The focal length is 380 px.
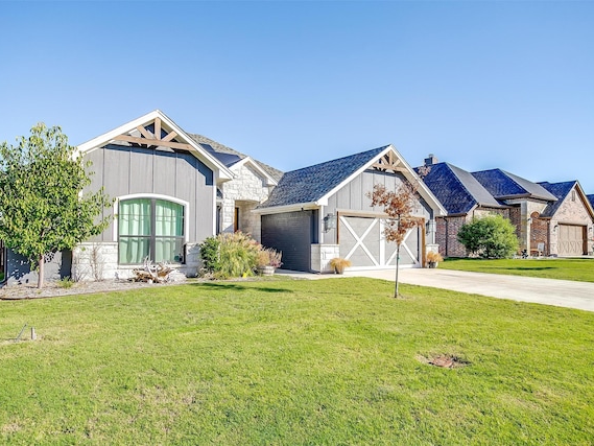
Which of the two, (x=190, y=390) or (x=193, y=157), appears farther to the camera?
(x=193, y=157)

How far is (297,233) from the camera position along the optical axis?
15906 mm

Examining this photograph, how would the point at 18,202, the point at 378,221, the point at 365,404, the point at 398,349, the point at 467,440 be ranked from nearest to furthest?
the point at 467,440 < the point at 365,404 < the point at 398,349 < the point at 18,202 < the point at 378,221

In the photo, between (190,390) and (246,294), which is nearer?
(190,390)

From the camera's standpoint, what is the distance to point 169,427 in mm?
3013

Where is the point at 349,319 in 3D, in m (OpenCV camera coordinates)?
(0.92, 1.70, 6.68)

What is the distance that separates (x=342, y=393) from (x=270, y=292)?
578 centimetres

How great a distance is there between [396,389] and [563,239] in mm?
34176

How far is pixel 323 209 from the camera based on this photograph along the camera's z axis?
14817 millimetres

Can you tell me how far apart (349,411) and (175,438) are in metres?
1.44

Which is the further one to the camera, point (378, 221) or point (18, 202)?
point (378, 221)

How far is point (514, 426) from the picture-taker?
3101 mm

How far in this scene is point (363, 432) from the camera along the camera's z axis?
2951 mm

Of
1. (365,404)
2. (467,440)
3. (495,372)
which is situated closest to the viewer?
(467,440)

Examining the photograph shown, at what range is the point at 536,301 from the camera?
8641 mm

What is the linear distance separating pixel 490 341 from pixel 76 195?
9908 mm

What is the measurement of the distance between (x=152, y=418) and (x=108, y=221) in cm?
889

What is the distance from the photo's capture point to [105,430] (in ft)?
9.67

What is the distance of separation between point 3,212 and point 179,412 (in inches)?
335

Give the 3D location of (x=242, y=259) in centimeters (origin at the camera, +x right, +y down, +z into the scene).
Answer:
(-187, 126, 1301)

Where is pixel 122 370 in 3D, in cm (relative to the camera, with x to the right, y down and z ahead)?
(-191, 161, 414)

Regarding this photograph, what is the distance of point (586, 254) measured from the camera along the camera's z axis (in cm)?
3289

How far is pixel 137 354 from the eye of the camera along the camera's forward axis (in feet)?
15.2
